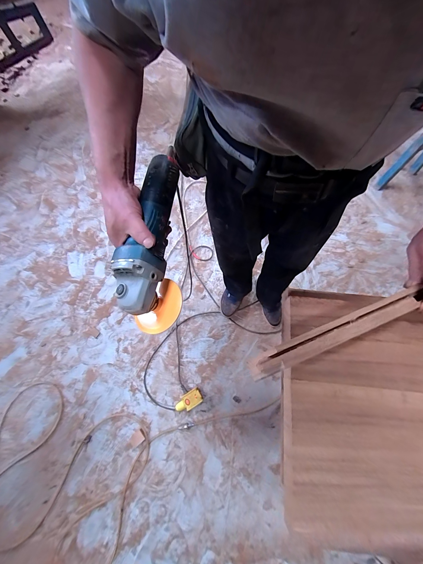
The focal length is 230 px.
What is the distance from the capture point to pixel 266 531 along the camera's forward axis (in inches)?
34.51

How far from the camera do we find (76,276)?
1.277 m

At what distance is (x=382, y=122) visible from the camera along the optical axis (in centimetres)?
20.8

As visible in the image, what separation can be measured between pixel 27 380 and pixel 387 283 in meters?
1.841

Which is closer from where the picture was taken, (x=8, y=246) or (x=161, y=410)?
(x=161, y=410)

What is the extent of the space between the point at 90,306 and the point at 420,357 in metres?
1.293

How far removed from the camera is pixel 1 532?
0.890 m

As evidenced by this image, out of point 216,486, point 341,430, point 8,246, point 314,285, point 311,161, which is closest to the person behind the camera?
point 311,161

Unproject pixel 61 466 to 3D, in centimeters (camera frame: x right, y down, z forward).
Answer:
(-63.0, 77.6, 96.8)

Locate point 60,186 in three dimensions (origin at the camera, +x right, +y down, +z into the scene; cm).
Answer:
(-98.9, -62.9, 150.8)

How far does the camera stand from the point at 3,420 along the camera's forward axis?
1036 mm

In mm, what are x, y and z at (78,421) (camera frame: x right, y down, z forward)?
(-597, 625, 1029)

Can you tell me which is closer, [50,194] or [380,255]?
[380,255]

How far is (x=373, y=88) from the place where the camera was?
0.589 ft

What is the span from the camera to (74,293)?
124.0 centimetres

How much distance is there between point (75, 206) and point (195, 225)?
2.620ft

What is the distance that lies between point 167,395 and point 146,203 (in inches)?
37.53

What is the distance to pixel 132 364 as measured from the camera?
1111mm

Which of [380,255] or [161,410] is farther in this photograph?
[380,255]

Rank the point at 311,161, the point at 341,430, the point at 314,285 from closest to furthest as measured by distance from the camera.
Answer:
1. the point at 311,161
2. the point at 341,430
3. the point at 314,285

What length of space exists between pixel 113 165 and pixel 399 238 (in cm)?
148.1

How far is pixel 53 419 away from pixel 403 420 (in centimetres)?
128.6

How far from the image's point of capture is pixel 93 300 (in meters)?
1.224
